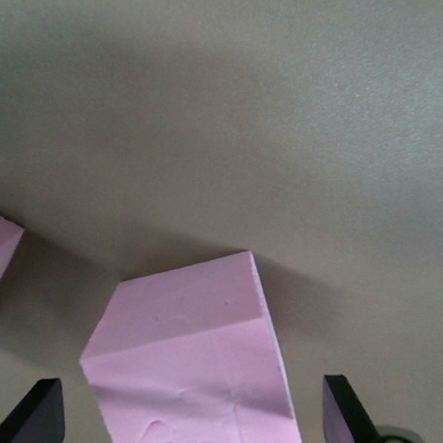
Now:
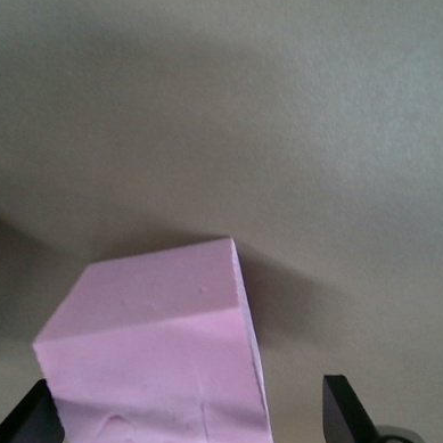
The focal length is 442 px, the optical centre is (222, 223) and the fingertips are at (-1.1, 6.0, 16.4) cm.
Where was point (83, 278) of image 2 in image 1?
[116, 297]
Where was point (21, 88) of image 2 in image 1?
[67, 120]
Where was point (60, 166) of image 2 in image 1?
[104, 190]
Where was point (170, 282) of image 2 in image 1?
[200, 296]
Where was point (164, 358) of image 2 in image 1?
[200, 367]
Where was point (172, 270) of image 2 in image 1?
[201, 284]
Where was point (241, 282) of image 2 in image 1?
[262, 292]
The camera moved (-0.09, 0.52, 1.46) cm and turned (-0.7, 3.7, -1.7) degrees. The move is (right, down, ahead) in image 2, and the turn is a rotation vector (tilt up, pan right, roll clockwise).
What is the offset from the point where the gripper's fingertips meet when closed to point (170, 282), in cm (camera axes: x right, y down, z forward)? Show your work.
In image 1: (200, 296)
Lens distortion: small
Corrected for the turn = (200, 296) rotated by (0.7, -3.7, 1.7) degrees = (169, 290)
Shift in y = 290 - 282 = 8 px, too small to triangulate
Estimated depth: about 14.7 cm
Right of the camera = (x - centre x) * depth / focal length = (170 - 222) * 14.7 / 442 = -1.7 cm
Down from the camera = (y - centre y) * depth / focal length = (282 - 223) * 14.7 / 442 = 2.0 cm
Offset = (right, down, depth) - fingertips = (-1.7, 2.0, 14.7) - (-1.1, 6.0, 16.4) = (-0.6, -4.0, -1.7) cm
Would closing now pinch that exact spot? no
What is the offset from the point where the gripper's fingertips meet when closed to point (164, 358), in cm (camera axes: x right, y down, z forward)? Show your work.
In image 1: (200, 367)
Lens distortion: small
Corrected for the turn = (200, 367) rotated by (0.7, -3.7, 1.7) degrees = (167, 361)
Shift in x = 167 - 164 = 3 px, too small to triangulate
Estimated depth: about 12.7 cm
Right of the camera = (x - centre x) * depth / focal length = (164 - 222) * 12.7 / 442 = -1.7 cm
Down from the camera = (y - centre y) * depth / focal length = (358 - 223) * 12.7 / 442 = 3.9 cm
Offset = (right, down, depth) - fingertips = (-1.7, 3.9, 12.7) - (-1.1, 6.0, 16.4) = (-0.6, -2.1, -3.7) cm
Would closing now pinch that exact spot? no
